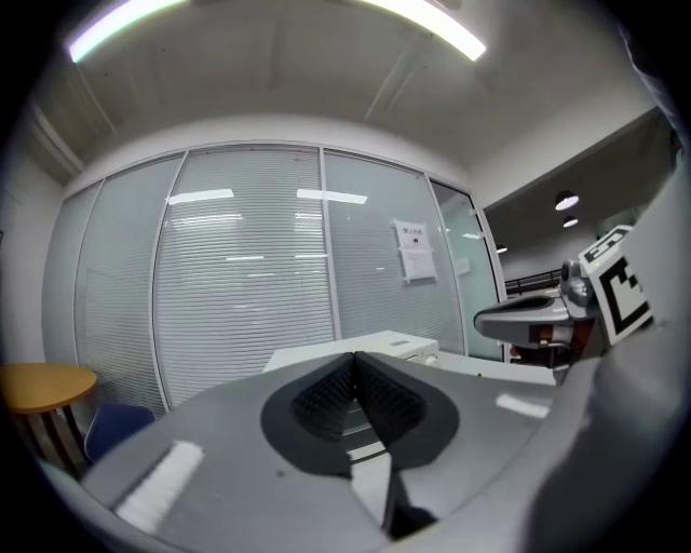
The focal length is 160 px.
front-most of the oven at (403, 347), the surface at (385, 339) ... oven at (403, 347)
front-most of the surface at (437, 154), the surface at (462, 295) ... surface at (462, 295)
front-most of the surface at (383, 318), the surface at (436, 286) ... surface at (383, 318)
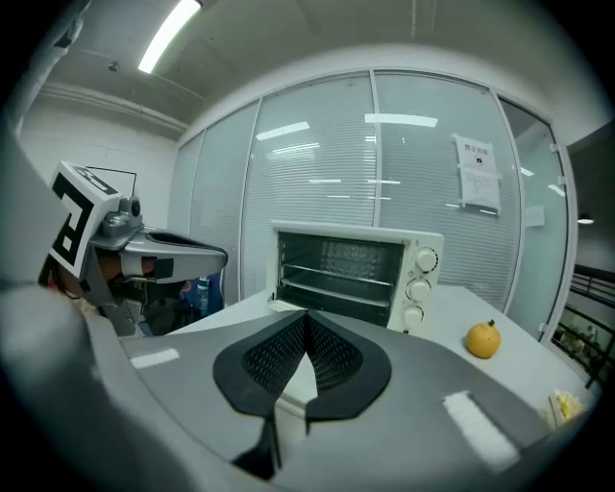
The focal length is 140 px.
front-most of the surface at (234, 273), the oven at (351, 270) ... oven at (351, 270)
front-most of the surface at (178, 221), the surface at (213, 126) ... surface at (213, 126)
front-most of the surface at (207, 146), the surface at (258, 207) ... surface at (258, 207)
